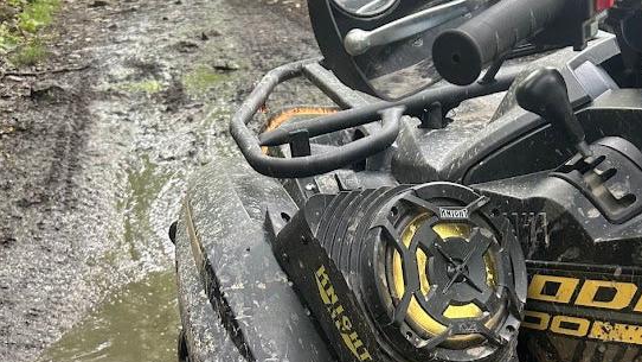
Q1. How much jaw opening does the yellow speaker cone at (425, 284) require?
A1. ~11.4 cm

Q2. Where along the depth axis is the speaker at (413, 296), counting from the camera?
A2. ~102.1 cm

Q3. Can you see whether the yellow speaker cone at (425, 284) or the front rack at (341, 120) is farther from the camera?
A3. The front rack

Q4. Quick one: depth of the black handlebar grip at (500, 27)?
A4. ~92.8 cm

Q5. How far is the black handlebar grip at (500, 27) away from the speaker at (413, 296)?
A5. ~22.8 cm

